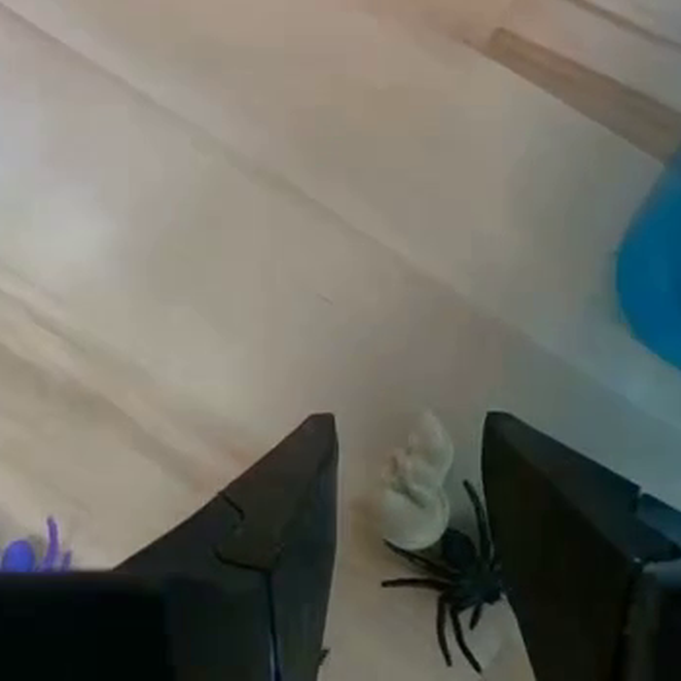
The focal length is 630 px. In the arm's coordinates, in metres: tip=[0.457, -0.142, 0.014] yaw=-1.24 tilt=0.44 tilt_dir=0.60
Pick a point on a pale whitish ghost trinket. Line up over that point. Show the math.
Pale whitish ghost trinket: at (413, 491)
Where the gripper would land: (422, 428)
Offset right in the picture: about -0.001 m
Offset up in the picture: about -0.013 m
Picture right, in the arm's axes = (cos(yaw), sin(yaw)) = (cos(-1.24), sin(-1.24)) = (0.325, -0.946)
Picture up, in the arm's axes = (-sin(yaw), cos(yaw)) = (0.946, 0.325)
Move = offset right * picture right + offset up * picture up = -0.001 * (0.325, -0.946) + (-0.013) * (0.946, 0.325) = (-0.013, -0.003) m
Goal = tip + move = (0.457, -0.142) + (-0.013, -0.003) = (0.444, -0.145) m
Distance to move = sqrt((-0.013)^2 + (-0.003)^2) = 0.013 m
Already lined up (within 0.02 m)? 0.013 < 0.02, so yes
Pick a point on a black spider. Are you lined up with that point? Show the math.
Black spider: at (458, 563)
Where the gripper would land: (422, 428)
Offset right in the picture: about 0.007 m
Offset up in the picture: about -0.027 m
Picture right, in the arm's axes = (cos(yaw), sin(yaw)) = (cos(-1.24), sin(-1.24)) = (0.325, -0.946)
Picture up, in the arm's axes = (-sin(yaw), cos(yaw)) = (0.946, 0.325)
Move = offset right * picture right + offset up * picture up = 0.007 * (0.325, -0.946) + (-0.027) * (0.946, 0.325) = (-0.023, -0.015) m
Goal = tip + move = (0.457, -0.142) + (-0.023, -0.015) = (0.434, -0.157) m
Distance to move = sqrt((-0.023)^2 + (-0.015)^2) = 0.027 m
Lined up (within 0.02 m)? 0.027 >= 0.02, so no
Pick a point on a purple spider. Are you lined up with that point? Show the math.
Purple spider: at (12, 553)
Where the gripper would land: (422, 428)
Offset right in the picture: about -0.086 m
Offset up in the picture: about -0.028 m
Picture right, in the arm's axes = (cos(yaw), sin(yaw)) = (cos(-1.24), sin(-1.24)) = (0.325, -0.946)
Picture up, in the arm's axes = (-sin(yaw), cos(yaw)) = (0.946, 0.325)
Move = offset right * picture right + offset up * picture up = -0.086 * (0.325, -0.946) + (-0.028) * (0.946, 0.325) = (-0.054, 0.072) m
Goal = tip + move = (0.457, -0.142) + (-0.054, 0.072) = (0.403, -0.070) m
Distance to move = sqrt((-0.054)^2 + 0.072^2) = 0.090 m
Lined up (within 0.02 m)? 0.090 >= 0.02, so no
